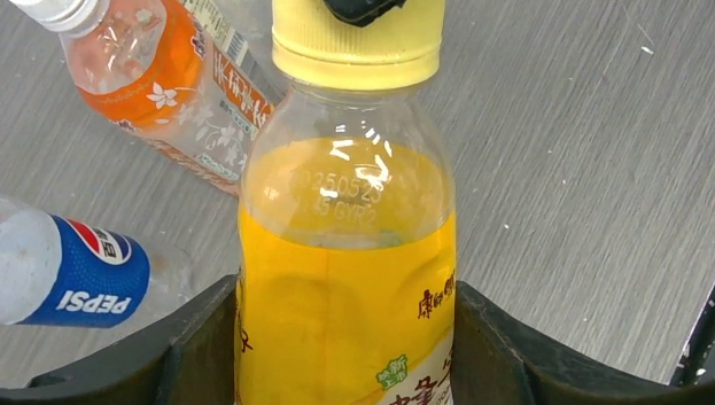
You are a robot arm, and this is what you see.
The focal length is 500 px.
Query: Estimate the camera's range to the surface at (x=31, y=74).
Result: 0.471 metres
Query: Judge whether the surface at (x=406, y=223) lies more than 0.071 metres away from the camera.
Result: yes
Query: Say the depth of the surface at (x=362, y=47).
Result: 0.090 metres
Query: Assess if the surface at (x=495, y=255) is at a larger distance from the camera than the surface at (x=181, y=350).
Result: yes
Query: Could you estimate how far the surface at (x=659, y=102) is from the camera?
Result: 0.341 metres
